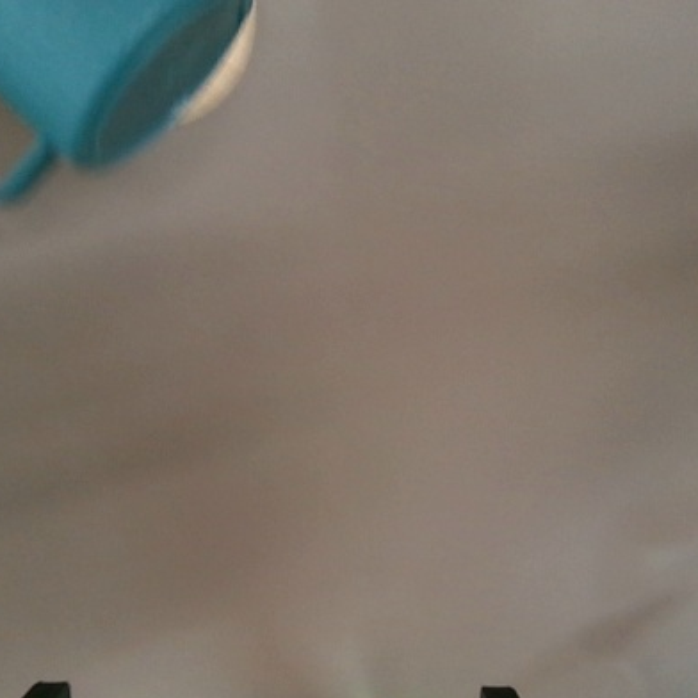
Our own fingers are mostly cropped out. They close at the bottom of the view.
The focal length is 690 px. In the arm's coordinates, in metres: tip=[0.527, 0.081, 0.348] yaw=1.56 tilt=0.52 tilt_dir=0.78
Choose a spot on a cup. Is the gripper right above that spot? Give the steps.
Cup: at (68, 73)
Going straight down, the gripper lands at: (106, 323)
Offset right in the image ≈ -0.015 m
Offset up in the image ≈ 0.140 m
Image right, in the arm's axes = (cos(yaw), sin(yaw)) = (cos(1.56), sin(1.56)) = (0.011, 1.000)
Image up, in the arm's axes = (-sin(yaw), cos(yaw)) = (-1.000, 0.011)
Move = offset right × image right + offset up × image up = -0.015 × (0.011, 1.000) + 0.140 × (-1.000, 0.011) = (-0.140, -0.013) m
Goal = tip + move = (0.527, 0.081) + (-0.140, -0.013) = (0.387, 0.068) m
Length of the move = √((-0.140)² + (-0.013)²) = 0.141 m
Lined up (within 0.02 m)? 0.141 ≥ 0.02, so no
